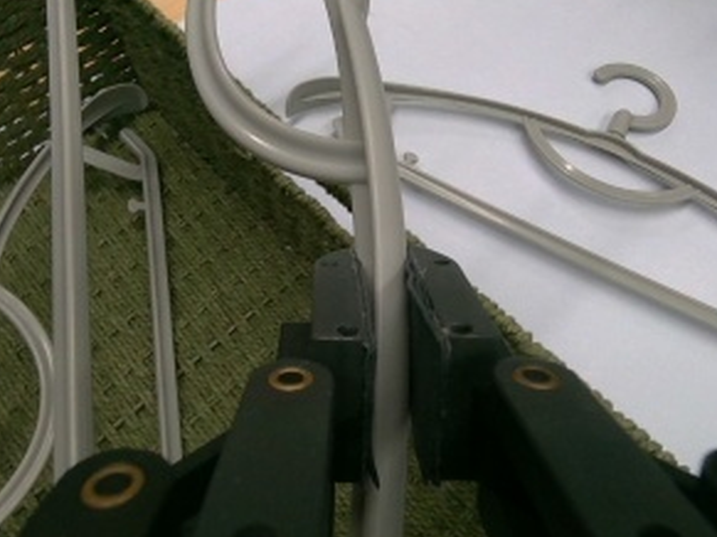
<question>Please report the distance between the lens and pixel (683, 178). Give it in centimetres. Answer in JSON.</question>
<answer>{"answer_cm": 36.2}</answer>
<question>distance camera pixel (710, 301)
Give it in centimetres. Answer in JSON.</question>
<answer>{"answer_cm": 33.6}</answer>
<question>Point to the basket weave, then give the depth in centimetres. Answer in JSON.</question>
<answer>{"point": [210, 274], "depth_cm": 31.3}</answer>
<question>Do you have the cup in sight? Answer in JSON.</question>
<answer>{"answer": false}</answer>
